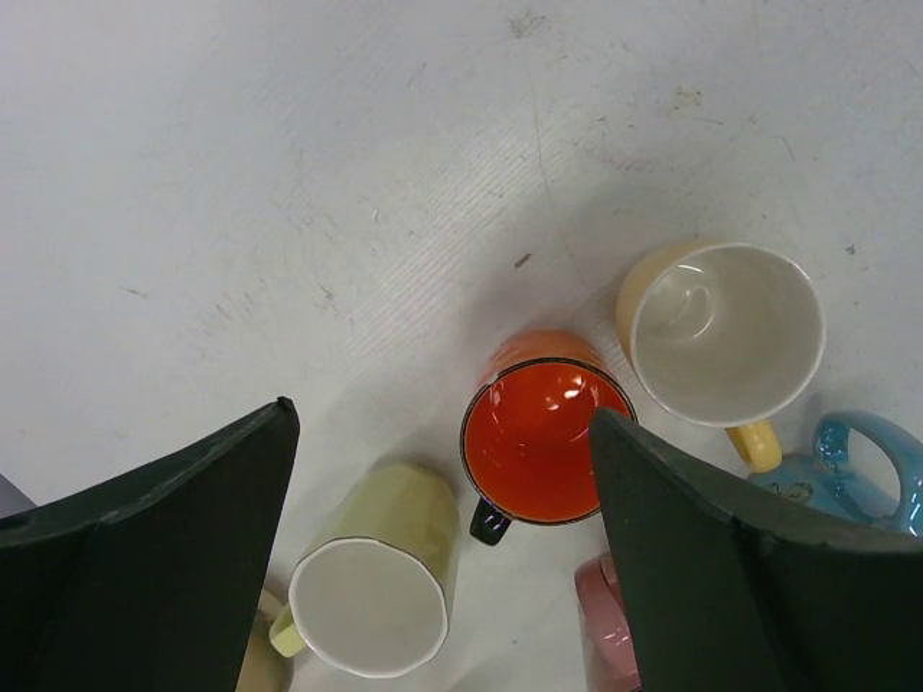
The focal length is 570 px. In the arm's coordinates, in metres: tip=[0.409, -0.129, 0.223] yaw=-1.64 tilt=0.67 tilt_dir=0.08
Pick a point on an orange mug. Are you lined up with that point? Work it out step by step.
Orange mug: pixel (524, 443)
Going straight down, the gripper lands at: (496, 307)
Gap right in the picture ≈ 0.020 m
Gap up in the picture ≈ -0.086 m
Picture right, in the arm's axes = (cos(yaw), sin(yaw)) = (cos(-1.64), sin(-1.64)) = (-0.069, -0.998)
Picture up, in the arm's axes = (-sin(yaw), cos(yaw)) = (0.998, -0.069)
Move = gap right * picture right + gap up * picture up = 0.020 * (-0.069, -0.998) + (-0.086) * (0.998, -0.069) = (-0.087, -0.014) m
New position = tip + move = (0.409, -0.129) + (-0.087, -0.014) = (0.322, -0.143) m
Distance to move = sqrt((-0.087)^2 + (-0.014)^2) = 0.088 m
Lined up (within 0.02 m)? 0.088 >= 0.02, so no
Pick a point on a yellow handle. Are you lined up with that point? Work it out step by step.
Yellow handle: pixel (754, 440)
Going straight down, the gripper lands at: (496, 307)
Gap right in the picture ≈ 0.126 m
Gap up in the picture ≈ -0.045 m
Picture right, in the arm's axes = (cos(yaw), sin(yaw)) = (cos(-1.64), sin(-1.64)) = (-0.069, -0.998)
Picture up, in the arm's axes = (-sin(yaw), cos(yaw)) = (0.998, -0.069)
Move = gap right * picture right + gap up * picture up = 0.126 * (-0.069, -0.998) + (-0.045) * (0.998, -0.069) = (-0.054, -0.123) m
New position = tip + move = (0.409, -0.129) + (-0.054, -0.123) = (0.355, -0.252) m
Distance to move = sqrt((-0.054)^2 + (-0.123)^2) = 0.134 m
Lined up (within 0.02 m)? 0.134 >= 0.02, so no
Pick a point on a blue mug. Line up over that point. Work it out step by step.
Blue mug: pixel (822, 482)
Going straight down, the gripper lands at: (496, 307)
Gap right in the picture ≈ 0.185 m
Gap up in the picture ≈ -0.087 m
Picture right, in the arm's axes = (cos(yaw), sin(yaw)) = (cos(-1.64), sin(-1.64)) = (-0.069, -0.998)
Picture up, in the arm's axes = (-sin(yaw), cos(yaw)) = (0.998, -0.069)
Move = gap right * picture right + gap up * picture up = 0.185 * (-0.069, -0.998) + (-0.087) * (0.998, -0.069) = (-0.100, -0.179) m
New position = tip + move = (0.409, -0.129) + (-0.100, -0.179) = (0.309, -0.308) m
Distance to move = sqrt((-0.100)^2 + (-0.179)^2) = 0.205 m
Already lined up (within 0.02 m)? 0.205 >= 0.02, so no
